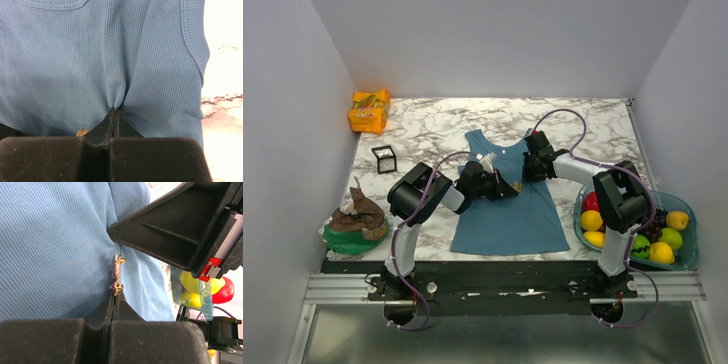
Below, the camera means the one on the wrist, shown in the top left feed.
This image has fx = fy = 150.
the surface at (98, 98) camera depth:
0.149 m
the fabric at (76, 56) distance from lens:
0.139 m
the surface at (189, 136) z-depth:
0.132 m
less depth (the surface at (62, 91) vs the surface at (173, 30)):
The surface at (173, 30)
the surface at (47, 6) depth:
0.130 m
